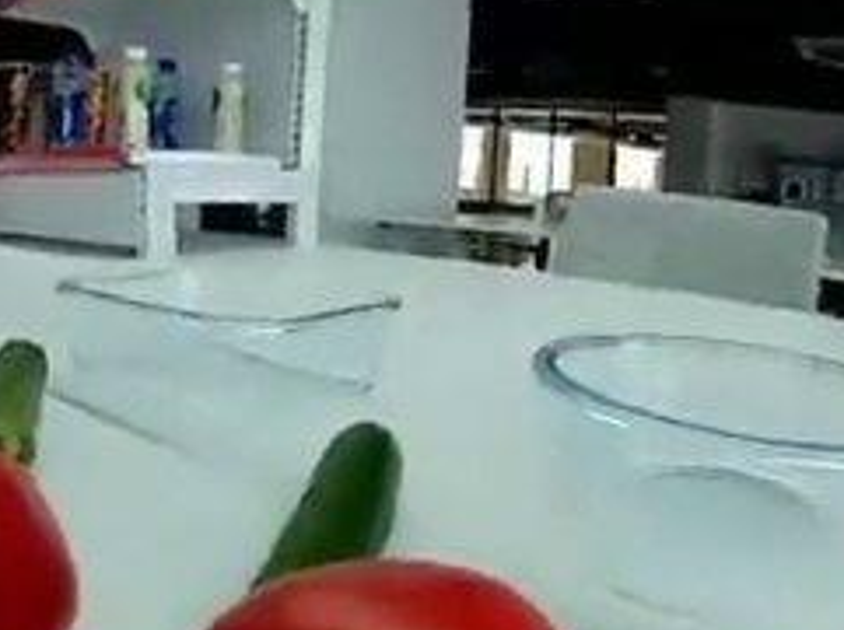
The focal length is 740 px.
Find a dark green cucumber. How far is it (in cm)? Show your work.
Position in the image: (344, 516)
Edges: (301, 500), (384, 544)
Size in the image = √((384 − 301)² + (544 − 500)²) = 94 px
Physical size ≈ 3.0 cm
Distance from the camera = focal length × physical size / size in the image = 740 × 3.0 / 94 = 23.6 cm
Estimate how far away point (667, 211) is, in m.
1.122
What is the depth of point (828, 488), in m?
0.308
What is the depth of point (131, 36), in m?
1.490
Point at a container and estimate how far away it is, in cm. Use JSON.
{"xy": [789, 537], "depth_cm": 26.2}
